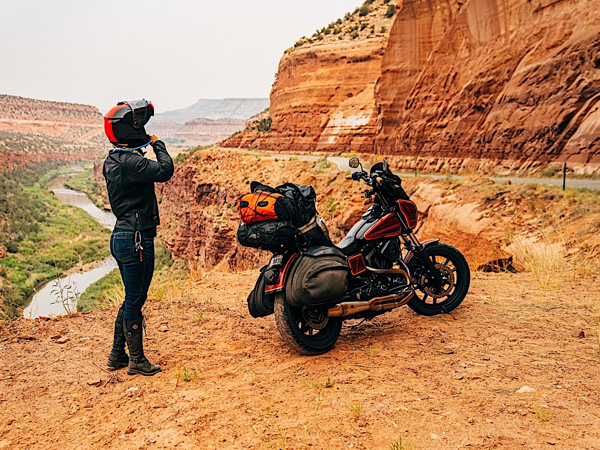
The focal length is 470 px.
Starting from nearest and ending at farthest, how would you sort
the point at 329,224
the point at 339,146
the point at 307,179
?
the point at 329,224, the point at 307,179, the point at 339,146

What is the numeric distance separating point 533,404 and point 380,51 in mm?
39592

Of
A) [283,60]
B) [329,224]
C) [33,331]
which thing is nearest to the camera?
[33,331]

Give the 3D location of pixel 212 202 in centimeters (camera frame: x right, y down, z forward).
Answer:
(-648, -169, 3454)

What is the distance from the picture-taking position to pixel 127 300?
13.7 feet

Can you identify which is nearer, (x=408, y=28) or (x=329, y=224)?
(x=329, y=224)

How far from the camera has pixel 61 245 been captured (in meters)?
45.9

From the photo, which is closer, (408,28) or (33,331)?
(33,331)

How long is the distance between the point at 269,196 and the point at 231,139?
2012 inches

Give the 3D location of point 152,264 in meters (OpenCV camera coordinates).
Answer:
(-1.37, 0.37, 4.30)

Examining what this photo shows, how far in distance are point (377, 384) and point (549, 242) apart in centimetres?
637

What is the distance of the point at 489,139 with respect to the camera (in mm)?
18385

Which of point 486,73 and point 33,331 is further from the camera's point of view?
point 486,73

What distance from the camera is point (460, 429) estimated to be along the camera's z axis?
118 inches

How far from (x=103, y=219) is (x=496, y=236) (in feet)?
204

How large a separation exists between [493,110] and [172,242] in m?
28.3

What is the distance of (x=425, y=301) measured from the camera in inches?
240

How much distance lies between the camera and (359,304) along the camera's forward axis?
4605 mm

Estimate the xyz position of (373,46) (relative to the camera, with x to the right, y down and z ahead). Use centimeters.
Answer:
(623, -1513, 3988)

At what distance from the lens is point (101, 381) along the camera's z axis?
413 centimetres

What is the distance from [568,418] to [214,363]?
2914 mm

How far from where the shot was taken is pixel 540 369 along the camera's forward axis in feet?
12.9

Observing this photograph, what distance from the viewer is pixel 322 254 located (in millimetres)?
4409
